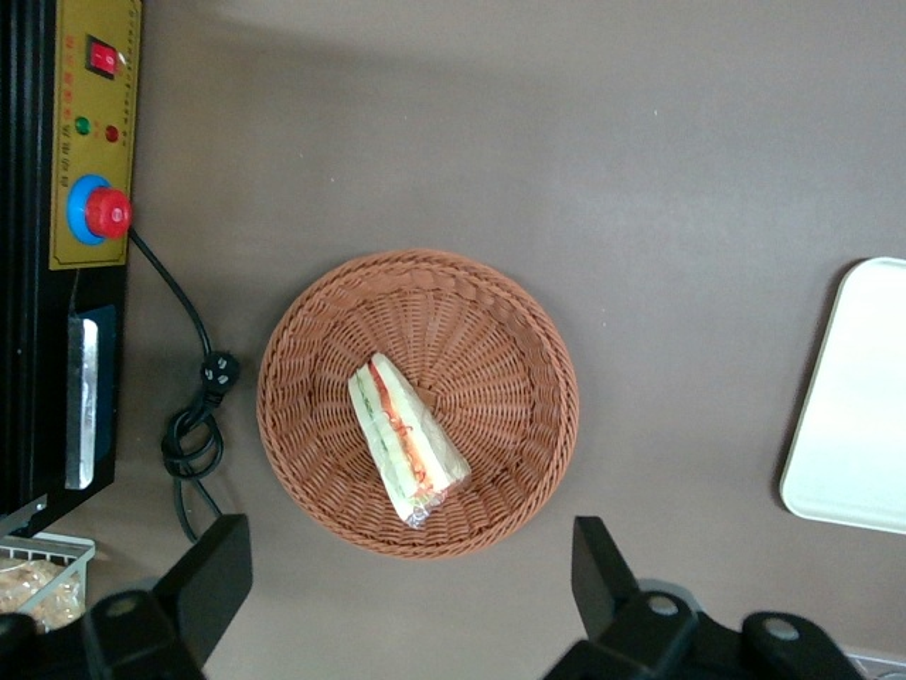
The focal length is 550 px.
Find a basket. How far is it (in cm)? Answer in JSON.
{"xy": [499, 339], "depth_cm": 53.2}
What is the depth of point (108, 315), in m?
0.502
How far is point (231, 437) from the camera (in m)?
0.570
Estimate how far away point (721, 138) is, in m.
0.497
